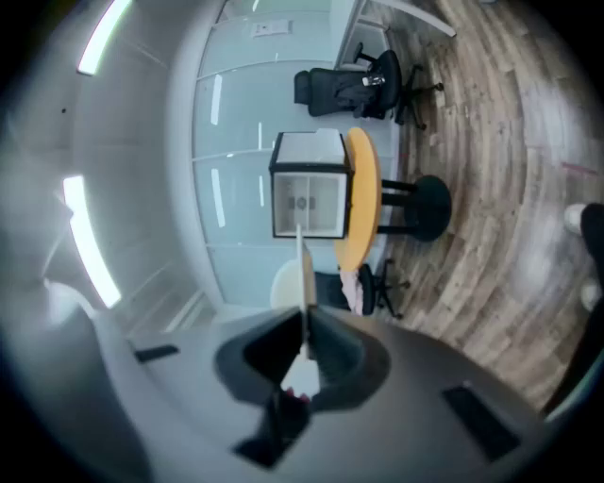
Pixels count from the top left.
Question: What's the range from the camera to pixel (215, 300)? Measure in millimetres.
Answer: 2081 millimetres

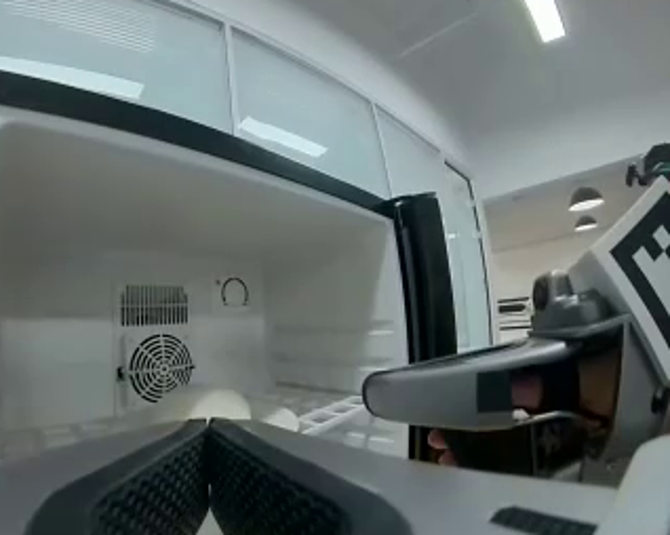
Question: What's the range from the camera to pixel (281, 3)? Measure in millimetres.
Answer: 1540 millimetres

